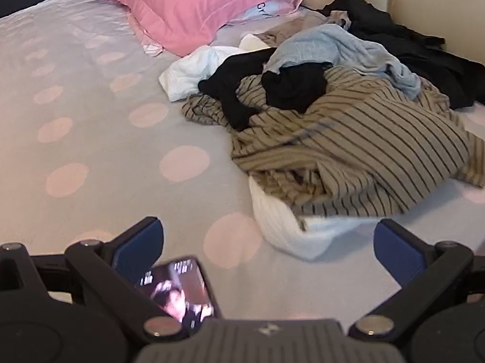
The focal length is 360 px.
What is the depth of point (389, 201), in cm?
37.2
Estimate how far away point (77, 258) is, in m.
0.077
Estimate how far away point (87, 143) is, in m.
0.529
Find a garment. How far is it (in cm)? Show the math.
Location: (323, 43)
Edge pixels: (281, 43), (408, 68)
Size in the image = sqrt((408 - 281)^2 + (68 - 43)^2) = 129 px
Actual size: about 19.1 cm
Distance from the camera = focal length * actual size / size in the image = 360 * 19.1 / 129 = 53.3 cm
